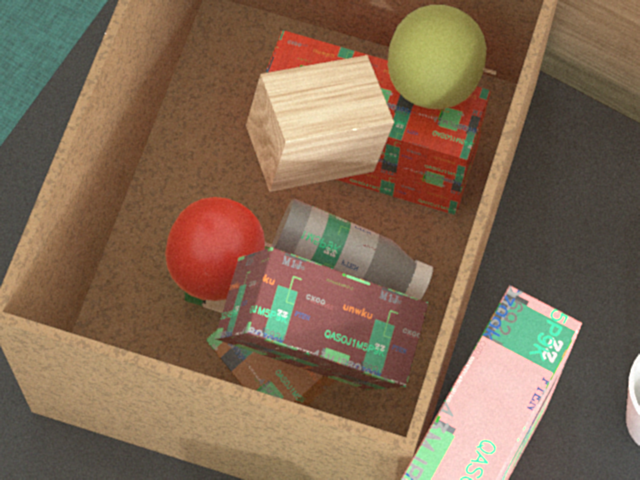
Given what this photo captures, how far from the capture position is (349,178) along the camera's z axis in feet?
4.99

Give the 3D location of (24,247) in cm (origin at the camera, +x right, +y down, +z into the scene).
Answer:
(-20.2, 0.5, 127.9)

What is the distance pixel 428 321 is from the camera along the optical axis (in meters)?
1.49

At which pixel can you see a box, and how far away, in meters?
(322,320), 1.297 meters

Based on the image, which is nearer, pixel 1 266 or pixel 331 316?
pixel 331 316

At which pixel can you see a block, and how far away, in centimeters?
(318, 122), 135.7 centimeters

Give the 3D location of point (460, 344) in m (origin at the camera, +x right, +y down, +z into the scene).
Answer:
(0.112, 0.083, 1.488)

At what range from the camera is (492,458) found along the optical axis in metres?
1.24

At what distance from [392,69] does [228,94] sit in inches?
7.81

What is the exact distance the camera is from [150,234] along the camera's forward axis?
151.8cm

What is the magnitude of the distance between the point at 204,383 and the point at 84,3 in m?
1.51

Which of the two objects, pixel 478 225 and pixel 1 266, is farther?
pixel 1 266

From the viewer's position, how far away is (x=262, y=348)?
1327mm

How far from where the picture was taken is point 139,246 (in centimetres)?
151.4

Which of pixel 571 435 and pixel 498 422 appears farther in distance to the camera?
pixel 571 435

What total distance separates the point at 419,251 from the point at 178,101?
240 mm

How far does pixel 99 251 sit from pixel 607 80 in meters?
0.46

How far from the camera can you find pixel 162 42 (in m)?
1.50

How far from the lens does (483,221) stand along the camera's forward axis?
4.231ft
